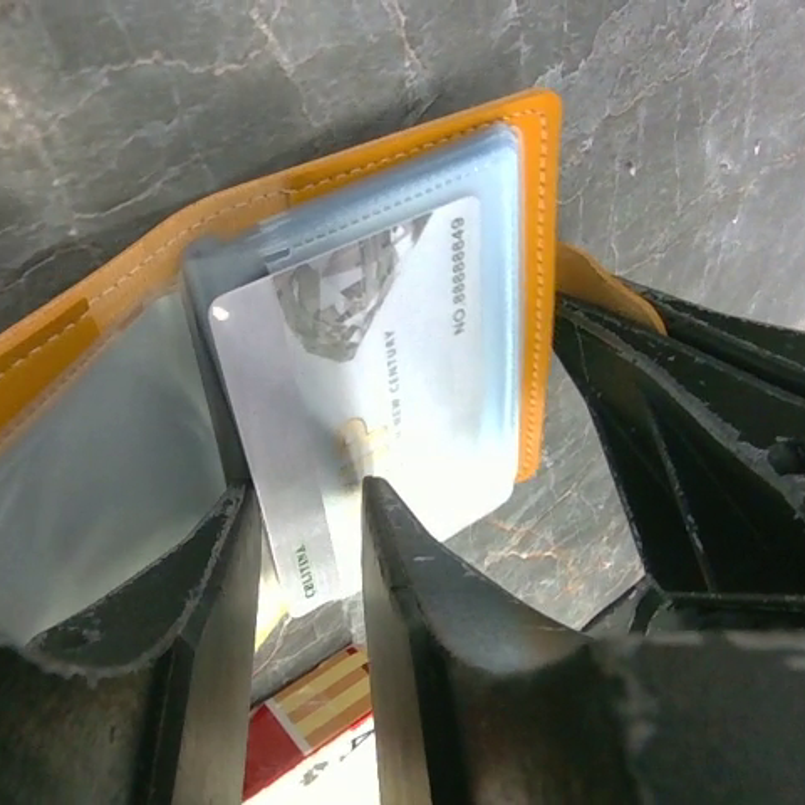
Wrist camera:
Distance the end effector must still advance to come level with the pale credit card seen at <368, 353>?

approximately 0.013 m

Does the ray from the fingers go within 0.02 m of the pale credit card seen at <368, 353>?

nope

